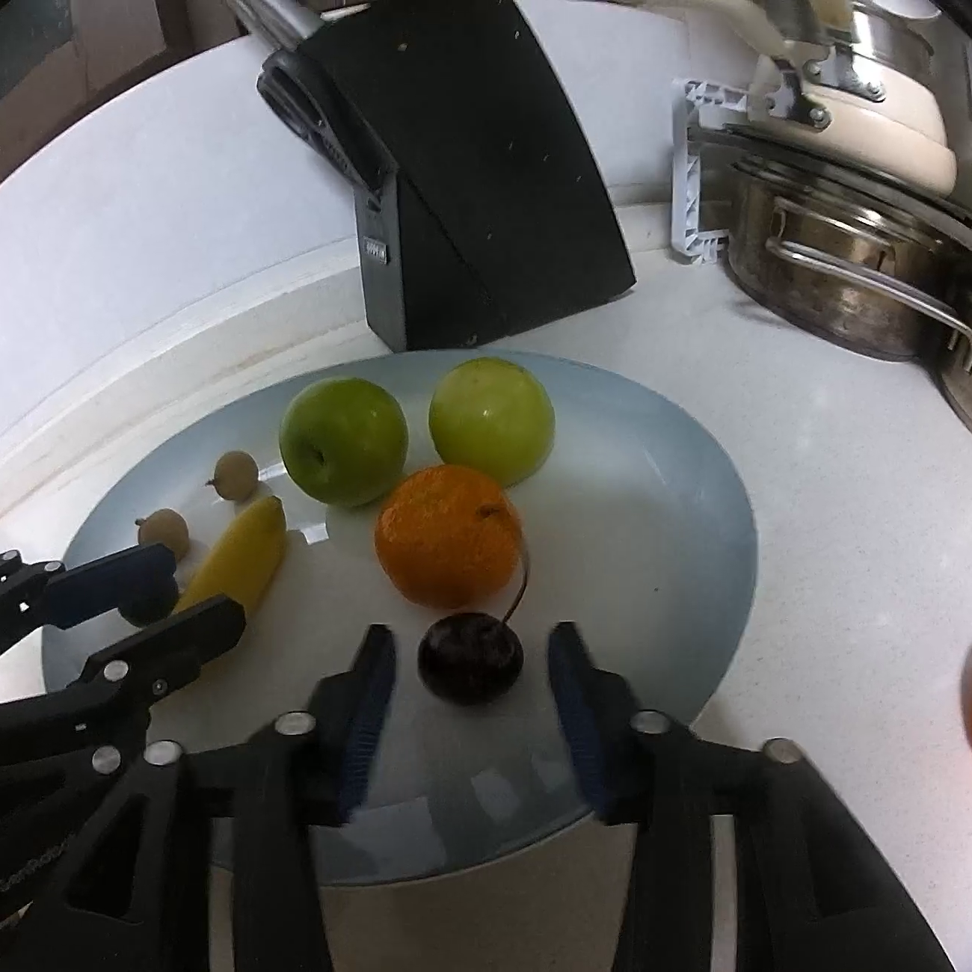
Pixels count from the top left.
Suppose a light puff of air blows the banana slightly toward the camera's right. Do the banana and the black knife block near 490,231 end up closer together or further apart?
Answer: closer together
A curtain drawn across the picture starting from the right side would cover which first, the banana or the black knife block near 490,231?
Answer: the black knife block
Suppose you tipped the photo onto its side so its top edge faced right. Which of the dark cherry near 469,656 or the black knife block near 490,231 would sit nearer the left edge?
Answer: the dark cherry
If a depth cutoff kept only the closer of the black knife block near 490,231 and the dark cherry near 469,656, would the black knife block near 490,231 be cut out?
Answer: yes
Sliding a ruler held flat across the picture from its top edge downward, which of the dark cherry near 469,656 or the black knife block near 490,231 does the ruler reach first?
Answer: the black knife block
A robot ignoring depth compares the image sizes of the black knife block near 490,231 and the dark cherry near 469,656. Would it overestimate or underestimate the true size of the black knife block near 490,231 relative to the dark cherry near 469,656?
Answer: underestimate
